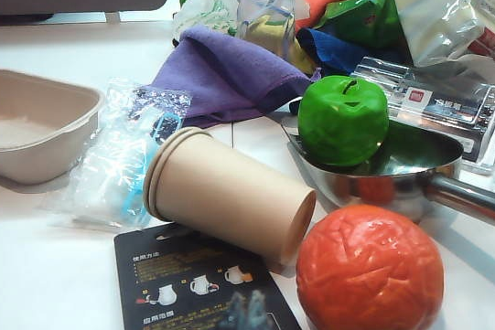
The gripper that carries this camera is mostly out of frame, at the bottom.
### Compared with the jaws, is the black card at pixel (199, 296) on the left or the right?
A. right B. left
B

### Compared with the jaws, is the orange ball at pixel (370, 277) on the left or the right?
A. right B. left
A

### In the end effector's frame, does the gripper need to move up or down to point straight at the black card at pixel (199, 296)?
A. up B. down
B

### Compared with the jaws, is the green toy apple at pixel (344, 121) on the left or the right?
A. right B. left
A

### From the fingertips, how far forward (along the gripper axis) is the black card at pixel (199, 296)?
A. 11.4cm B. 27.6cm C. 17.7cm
A

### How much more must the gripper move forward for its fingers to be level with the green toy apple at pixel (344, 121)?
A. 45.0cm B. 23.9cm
B

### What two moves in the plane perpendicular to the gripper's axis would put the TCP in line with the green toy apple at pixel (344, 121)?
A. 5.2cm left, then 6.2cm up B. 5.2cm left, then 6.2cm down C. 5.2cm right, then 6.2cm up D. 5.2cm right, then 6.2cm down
D

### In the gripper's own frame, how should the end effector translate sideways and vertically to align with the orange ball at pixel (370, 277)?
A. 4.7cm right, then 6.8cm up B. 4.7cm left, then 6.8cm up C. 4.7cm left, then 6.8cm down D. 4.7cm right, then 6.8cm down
D

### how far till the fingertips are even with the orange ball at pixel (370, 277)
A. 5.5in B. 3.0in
B

